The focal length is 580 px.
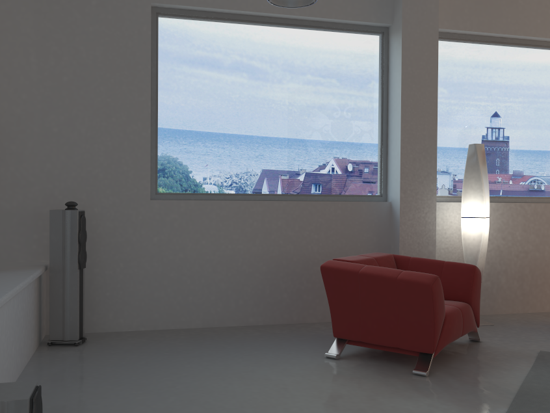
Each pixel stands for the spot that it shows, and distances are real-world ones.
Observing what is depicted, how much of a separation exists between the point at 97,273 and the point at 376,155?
2.99 m

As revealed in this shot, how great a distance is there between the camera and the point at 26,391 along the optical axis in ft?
8.09

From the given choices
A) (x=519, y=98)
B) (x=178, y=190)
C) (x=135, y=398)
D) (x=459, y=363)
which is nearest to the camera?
(x=135, y=398)

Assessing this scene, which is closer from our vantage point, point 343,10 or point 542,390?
point 542,390

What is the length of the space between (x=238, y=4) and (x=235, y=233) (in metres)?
2.18

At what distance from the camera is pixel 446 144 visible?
617 centimetres

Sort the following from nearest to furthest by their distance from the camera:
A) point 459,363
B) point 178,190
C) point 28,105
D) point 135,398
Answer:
point 135,398, point 459,363, point 28,105, point 178,190

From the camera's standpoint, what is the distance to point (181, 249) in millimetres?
5372

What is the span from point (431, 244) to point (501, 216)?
1002 millimetres

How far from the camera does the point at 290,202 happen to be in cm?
562

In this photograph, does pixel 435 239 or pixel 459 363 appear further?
pixel 435 239

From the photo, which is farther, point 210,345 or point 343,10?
point 343,10

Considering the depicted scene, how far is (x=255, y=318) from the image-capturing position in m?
5.55

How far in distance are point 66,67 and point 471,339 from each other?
427 cm

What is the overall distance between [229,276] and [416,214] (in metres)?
1.94

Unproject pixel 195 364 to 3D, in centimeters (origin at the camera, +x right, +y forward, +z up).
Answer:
(-58, 421, -115)

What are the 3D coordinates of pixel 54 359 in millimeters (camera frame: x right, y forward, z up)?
(-1650, 4322, -1146)

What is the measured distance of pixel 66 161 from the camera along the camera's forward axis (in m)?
5.12

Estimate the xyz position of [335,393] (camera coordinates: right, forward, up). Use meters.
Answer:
(0.38, 3.60, -1.17)

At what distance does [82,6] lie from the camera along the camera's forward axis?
5.14 m

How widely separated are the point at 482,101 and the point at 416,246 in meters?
1.84

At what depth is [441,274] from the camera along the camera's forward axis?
4.88 meters

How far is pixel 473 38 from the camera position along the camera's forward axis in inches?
244
